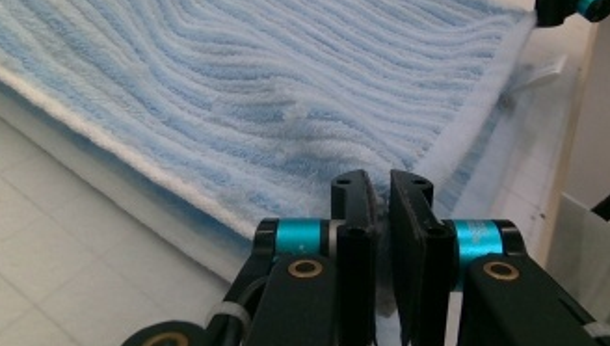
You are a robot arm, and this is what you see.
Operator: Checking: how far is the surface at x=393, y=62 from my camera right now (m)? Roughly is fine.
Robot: 0.23
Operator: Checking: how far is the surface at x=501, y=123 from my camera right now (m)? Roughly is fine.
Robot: 0.23
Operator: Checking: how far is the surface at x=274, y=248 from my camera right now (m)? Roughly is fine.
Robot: 0.08
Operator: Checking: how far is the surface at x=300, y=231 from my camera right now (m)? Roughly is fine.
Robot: 0.08
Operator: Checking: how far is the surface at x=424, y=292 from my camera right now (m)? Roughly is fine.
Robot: 0.07
